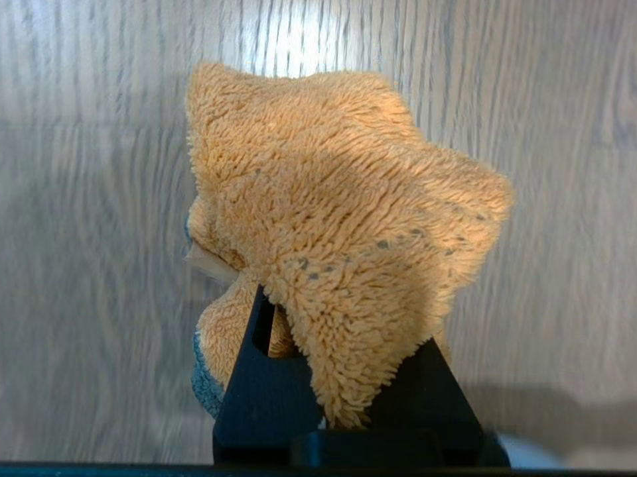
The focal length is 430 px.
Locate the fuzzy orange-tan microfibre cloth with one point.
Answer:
(341, 232)

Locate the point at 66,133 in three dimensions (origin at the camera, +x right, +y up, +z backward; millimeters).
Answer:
(-152, 63, -243)

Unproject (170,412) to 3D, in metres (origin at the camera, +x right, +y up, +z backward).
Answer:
(-0.101, -0.119, -0.282)

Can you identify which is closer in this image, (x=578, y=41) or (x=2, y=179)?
(x=2, y=179)

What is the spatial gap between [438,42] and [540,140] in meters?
0.093

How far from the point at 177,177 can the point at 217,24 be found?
0.093m

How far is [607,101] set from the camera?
0.290 meters

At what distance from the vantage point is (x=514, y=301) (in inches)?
11.97

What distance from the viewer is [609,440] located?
0.339 metres

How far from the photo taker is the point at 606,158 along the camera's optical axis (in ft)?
0.974

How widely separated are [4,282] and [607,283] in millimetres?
406

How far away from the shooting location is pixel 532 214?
29.6 cm

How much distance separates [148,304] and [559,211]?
0.281 m

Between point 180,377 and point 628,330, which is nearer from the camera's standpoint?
point 180,377

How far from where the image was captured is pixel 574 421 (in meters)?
0.329

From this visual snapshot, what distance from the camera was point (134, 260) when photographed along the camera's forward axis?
0.859 feet

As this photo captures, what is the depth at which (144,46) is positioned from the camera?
24.2 centimetres

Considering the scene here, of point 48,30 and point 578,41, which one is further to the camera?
point 578,41
